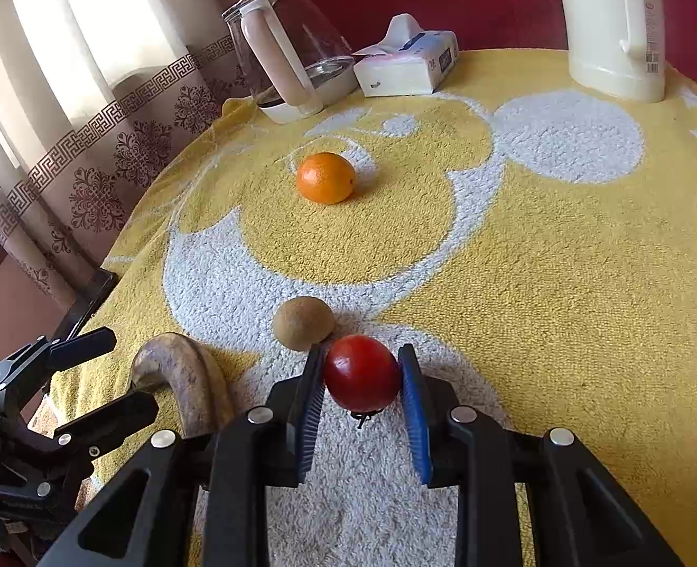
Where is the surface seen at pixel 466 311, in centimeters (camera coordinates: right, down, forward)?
(5.4, 1.3, 14.1)

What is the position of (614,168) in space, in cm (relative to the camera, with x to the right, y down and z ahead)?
(17.6, -7.5, 15.2)

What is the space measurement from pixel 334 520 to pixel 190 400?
85 millimetres

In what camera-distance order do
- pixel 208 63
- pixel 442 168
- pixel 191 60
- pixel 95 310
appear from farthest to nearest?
pixel 208 63 → pixel 191 60 → pixel 95 310 → pixel 442 168

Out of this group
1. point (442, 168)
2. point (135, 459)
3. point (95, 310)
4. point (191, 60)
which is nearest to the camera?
point (135, 459)

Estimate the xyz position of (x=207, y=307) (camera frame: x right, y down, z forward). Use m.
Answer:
(-0.098, 0.017, 0.211)

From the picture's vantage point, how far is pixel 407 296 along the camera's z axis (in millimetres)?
159

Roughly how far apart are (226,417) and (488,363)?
0.395ft

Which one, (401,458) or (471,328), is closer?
(401,458)

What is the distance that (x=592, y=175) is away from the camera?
0.16 m

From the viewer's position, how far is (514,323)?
0.13m

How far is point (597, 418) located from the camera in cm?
8.8

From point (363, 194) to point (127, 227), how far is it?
35.3 cm

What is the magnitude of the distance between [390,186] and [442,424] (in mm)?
177

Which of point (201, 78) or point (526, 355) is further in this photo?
point (201, 78)

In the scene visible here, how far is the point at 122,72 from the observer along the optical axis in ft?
1.66

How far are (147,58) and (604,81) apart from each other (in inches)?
34.02

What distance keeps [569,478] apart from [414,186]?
19.3cm

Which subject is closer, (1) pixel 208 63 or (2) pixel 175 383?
(2) pixel 175 383

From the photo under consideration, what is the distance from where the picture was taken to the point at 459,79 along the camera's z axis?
0.30 metres

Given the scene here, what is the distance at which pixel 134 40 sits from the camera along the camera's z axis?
47.1 centimetres

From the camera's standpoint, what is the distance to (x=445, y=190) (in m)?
0.20

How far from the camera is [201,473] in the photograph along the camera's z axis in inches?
2.56
